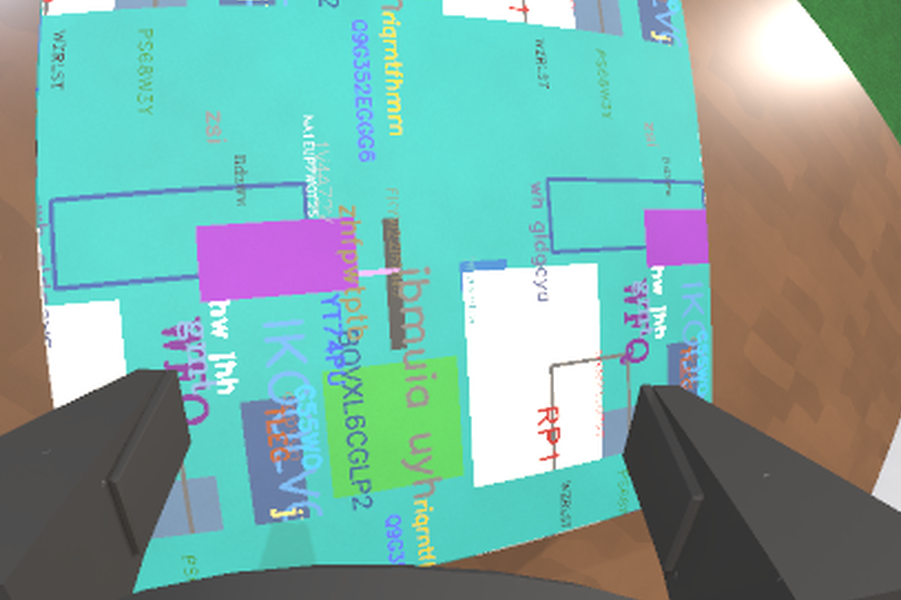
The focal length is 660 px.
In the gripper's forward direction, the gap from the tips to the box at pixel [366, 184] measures seven centimetres.
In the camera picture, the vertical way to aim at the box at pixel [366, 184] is up.
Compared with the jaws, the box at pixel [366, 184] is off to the left.
